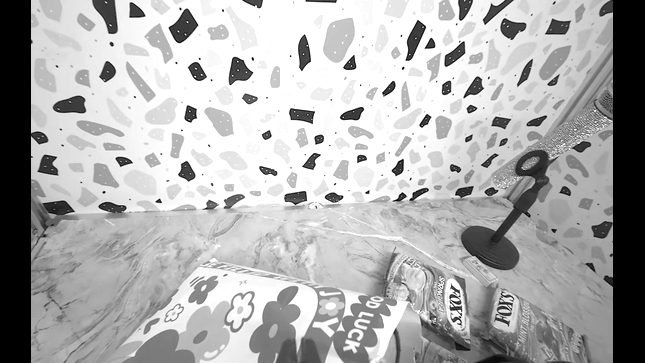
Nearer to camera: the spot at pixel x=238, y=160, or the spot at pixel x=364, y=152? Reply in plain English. Going with the spot at pixel x=238, y=160.
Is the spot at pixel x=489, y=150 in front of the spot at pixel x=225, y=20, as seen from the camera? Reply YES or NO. NO
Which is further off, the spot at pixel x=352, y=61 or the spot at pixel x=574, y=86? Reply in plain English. The spot at pixel x=574, y=86, by depth.
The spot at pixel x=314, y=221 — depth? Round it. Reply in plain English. Depth: 58 cm.
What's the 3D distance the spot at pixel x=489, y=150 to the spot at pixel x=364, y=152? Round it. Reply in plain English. Around 36 cm, point to point.
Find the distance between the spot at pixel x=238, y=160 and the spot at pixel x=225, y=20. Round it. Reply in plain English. They're about 23 cm apart.
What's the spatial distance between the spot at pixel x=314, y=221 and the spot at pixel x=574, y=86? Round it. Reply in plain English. Estimated: 68 cm.
